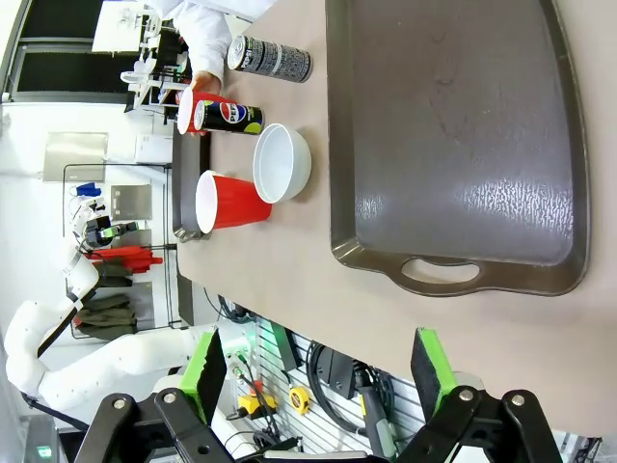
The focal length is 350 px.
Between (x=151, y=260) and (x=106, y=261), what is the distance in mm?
567

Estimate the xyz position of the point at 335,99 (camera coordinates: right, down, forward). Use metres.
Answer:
(0.027, -0.170, 0.405)

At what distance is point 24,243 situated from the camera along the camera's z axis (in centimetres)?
293.3

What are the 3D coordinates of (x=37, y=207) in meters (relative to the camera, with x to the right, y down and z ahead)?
(-3.046, -0.344, 3.003)

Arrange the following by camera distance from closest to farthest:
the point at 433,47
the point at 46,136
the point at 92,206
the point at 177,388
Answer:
the point at 177,388 < the point at 433,47 < the point at 92,206 < the point at 46,136

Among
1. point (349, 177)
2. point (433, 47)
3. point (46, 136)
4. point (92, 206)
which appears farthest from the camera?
point (46, 136)

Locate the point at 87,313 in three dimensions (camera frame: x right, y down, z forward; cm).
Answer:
(-249.3, 81.5, 324.8)

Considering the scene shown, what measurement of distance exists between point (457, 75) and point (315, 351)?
0.596 metres

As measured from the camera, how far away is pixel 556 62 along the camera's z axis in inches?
8.21

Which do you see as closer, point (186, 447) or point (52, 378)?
point (186, 447)

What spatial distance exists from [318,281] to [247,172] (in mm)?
283

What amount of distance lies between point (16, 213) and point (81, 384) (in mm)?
3428

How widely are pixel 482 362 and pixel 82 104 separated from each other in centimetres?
438.9

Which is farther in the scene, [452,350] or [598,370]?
[452,350]

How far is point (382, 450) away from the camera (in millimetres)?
524

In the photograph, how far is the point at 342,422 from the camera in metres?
0.673

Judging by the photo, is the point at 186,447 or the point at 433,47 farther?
the point at 433,47

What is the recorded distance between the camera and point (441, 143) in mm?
313

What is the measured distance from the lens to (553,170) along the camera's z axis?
0.227 meters

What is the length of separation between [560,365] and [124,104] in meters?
4.434

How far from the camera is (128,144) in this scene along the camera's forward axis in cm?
360.5

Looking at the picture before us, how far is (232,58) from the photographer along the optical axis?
432 millimetres

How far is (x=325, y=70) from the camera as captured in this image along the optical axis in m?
0.451
